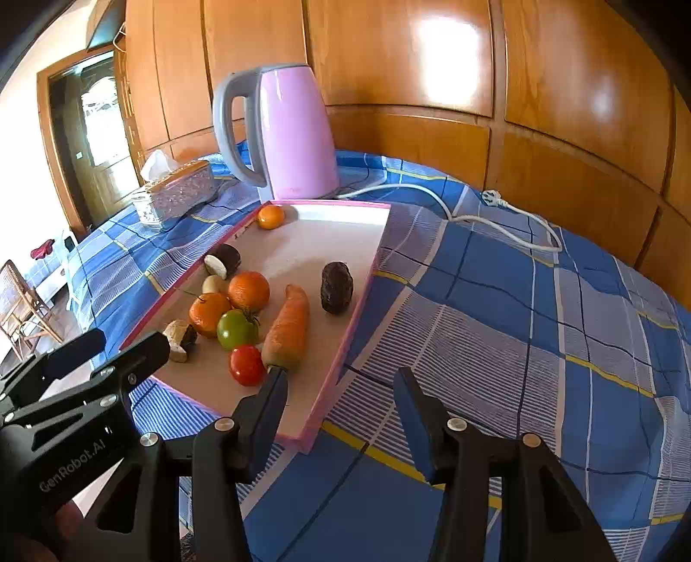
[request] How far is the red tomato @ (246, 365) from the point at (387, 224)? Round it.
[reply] 21 cm.
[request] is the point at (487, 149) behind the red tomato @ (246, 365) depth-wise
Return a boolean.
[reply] True
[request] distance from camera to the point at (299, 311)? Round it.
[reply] 20 cm.
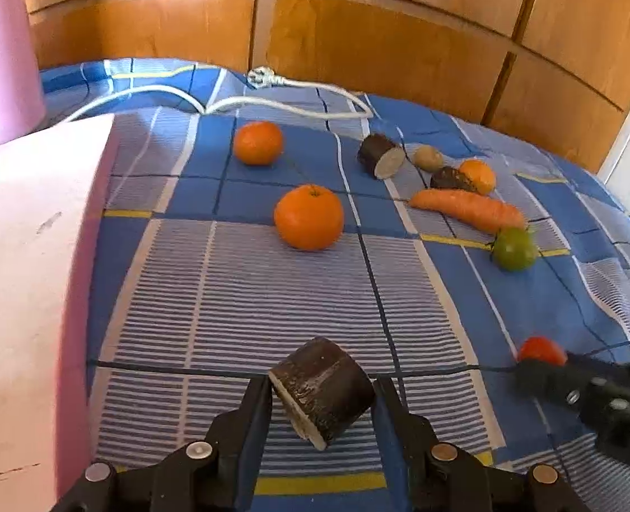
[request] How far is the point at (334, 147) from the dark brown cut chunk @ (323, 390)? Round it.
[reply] 25 cm.
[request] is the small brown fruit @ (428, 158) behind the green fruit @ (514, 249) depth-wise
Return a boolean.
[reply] True
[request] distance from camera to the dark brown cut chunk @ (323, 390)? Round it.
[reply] 10 cm.
